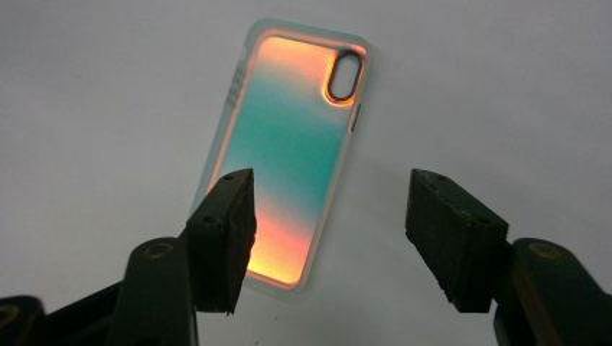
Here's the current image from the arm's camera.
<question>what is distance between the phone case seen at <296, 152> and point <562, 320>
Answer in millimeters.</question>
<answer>Approx. 144 mm</answer>
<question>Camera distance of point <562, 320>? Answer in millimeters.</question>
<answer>Approx. 49 mm</answer>
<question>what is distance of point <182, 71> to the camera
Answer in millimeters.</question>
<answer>Approx. 195 mm</answer>
